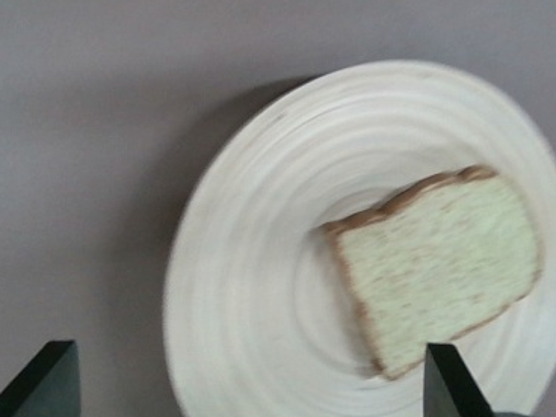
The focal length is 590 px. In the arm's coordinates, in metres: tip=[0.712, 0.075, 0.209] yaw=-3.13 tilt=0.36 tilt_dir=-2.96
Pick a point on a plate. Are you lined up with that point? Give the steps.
Plate: at (278, 390)
Going straight down, the gripper lands at: (152, 248)
Error right in the picture: about 0.077 m
Error up in the picture: about -0.099 m
Picture right, in the arm's axes = (cos(yaw), sin(yaw)) = (cos(-3.13), sin(-3.13)) = (-1.000, -0.012)
Picture up, in the arm's axes = (-sin(yaw), cos(yaw)) = (0.012, -1.000)
Move = error right * picture right + error up * picture up = 0.077 * (-1.000, -0.012) + (-0.099) * (0.012, -1.000) = (-0.078, 0.098) m
New position = tip + move = (0.712, 0.075) + (-0.078, 0.098) = (0.634, 0.173) m
Distance to move = sqrt((-0.078)^2 + 0.098^2) = 0.125 m
Lined up (within 0.02 m)? 0.125 >= 0.02, so no
